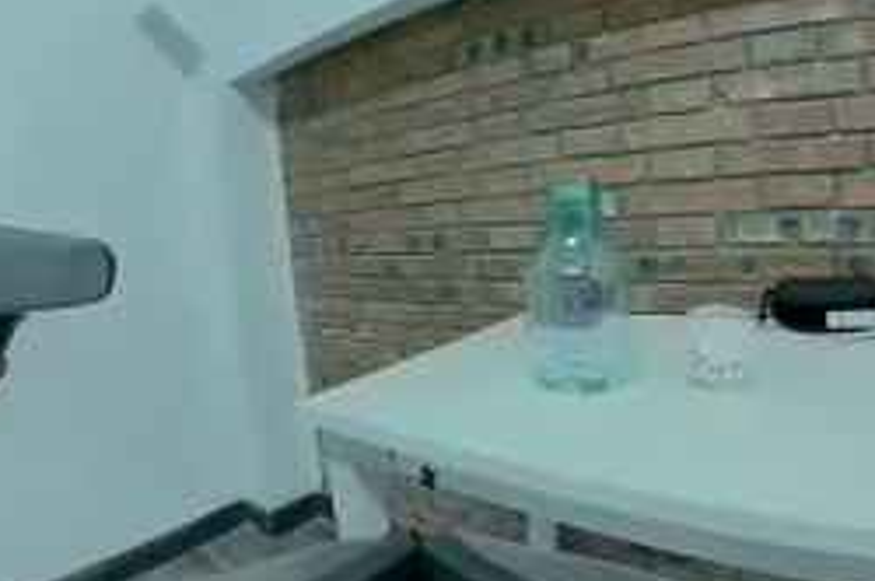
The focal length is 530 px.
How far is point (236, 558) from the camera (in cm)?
150.8
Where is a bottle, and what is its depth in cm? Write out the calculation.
Location: (582, 288)
Opposite edges: (526, 287), (628, 287)
Span in pixels = 628 − 526 = 102 px
Real span ≈ 11.5 cm
Distance = focal length × real span / span in pixels = 530 × 11.5 / 102 = 59.8 cm
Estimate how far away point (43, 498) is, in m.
1.222
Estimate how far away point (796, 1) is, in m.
0.687
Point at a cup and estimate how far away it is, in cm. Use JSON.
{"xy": [722, 337], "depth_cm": 49.2}
